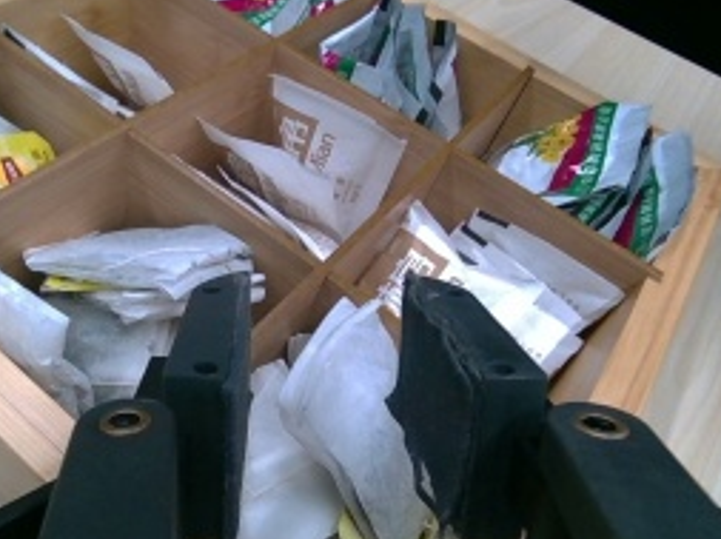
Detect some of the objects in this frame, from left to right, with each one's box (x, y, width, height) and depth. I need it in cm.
- white tea bag packet: [23, 225, 231, 74], 13.6 cm
- white tea bag packet: [43, 294, 134, 111], 14.8 cm
- white tea bag packet: [63, 14, 111, 94], 20.5 cm
- white tea bag packet: [199, 120, 146, 122], 19.3 cm
- white tea bag packet: [219, 168, 120, 92], 20.7 cm
- white tea bag packet: [271, 74, 137, 166], 20.5 cm
- white tea bag packet: [465, 211, 159, 117], 18.6 cm
- white tea bag packet: [496, 100, 154, 105], 20.7 cm
- white tea bag packet: [601, 131, 94, 129], 20.0 cm

